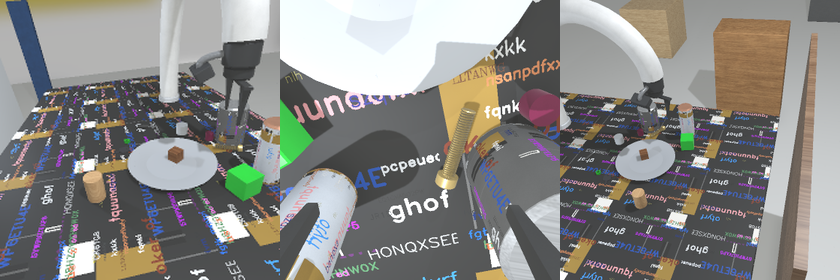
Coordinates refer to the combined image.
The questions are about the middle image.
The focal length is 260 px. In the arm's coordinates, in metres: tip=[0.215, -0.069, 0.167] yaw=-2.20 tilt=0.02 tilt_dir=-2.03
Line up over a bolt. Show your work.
Bolt: pixel (455, 150)
Going straight down, the gripper lands at: (414, 128)
Gap right in the picture ≈ 0.033 m
Gap up in the picture ≈ -0.013 m
Picture right, in the arm's axes = (cos(yaw), sin(yaw)) = (cos(-2.20), sin(-2.20)) = (-0.589, -0.808)
Picture up, in the arm's axes = (-sin(yaw), cos(yaw)) = (0.808, -0.589)
Move = gap right × picture right + gap up × picture up = 0.033 × (-0.589, -0.808) + (-0.013) × (0.808, -0.589) = (-0.030, -0.019) m
Target = tip + move = (0.215, -0.069) + (-0.030, -0.019) = (0.185, -0.088) m
Length of the move = √((-0.030)² + (-0.019)²) = 0.036 m
Lined up before moving (within 0.02 m)? 0.036 ≥ 0.02, so no
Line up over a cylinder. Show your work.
Cylinder: pixel (540, 107)
Going straight down, the gripper lands at: (414, 128)
Gap right in the picture ≈ 0.090 m
Gap up in the picture ≈ 0.023 m
Picture right, in the arm's axes = (cos(yaw), sin(yaw)) = (cos(-2.20), sin(-2.20)) = (-0.589, -0.808)
Picture up, in the arm's axes = (-sin(yaw), cos(yaw)) = (0.808, -0.589)
Move = gap right × picture right + gap up × picture up = 0.090 × (-0.589, -0.808) + 0.023 × (0.808, -0.589) = (-0.034, -0.086) m
Target = tip + move = (0.215, -0.069) + (-0.034, -0.086) = (0.181, -0.155) m
Length of the move = √((-0.034)² + (-0.086)²) = 0.092 m
Lined up before moving (within 0.02 m)? 0.092 ≥ 0.02, so no
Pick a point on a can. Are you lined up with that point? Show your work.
Can: pixel (552, 204)
Going straight down, the gripper lands at: (414, 128)
Gap right in the picture ≈ 0.064 m
Gap up in the picture ≈ -0.001 m
Picture right, in the arm's axes = (cos(yaw), sin(yaw)) = (cos(-2.20), sin(-2.20)) = (-0.589, -0.808)
Picture up, in the arm's axes = (-sin(yaw), cos(yaw)) = (0.808, -0.589)
Move = gap right × picture right + gap up × picture up = 0.064 × (-0.589, -0.808) + (-0.001) × (0.808, -0.589) = (-0.039, -0.051) m
Target = tip + move = (0.215, -0.069) + (-0.039, -0.051) = (0.176, -0.120) m
Length of the move = √((-0.039)² + (-0.051)²) = 0.064 m
Lined up (within 0.02 m)? 0.064 ≥ 0.02, so no
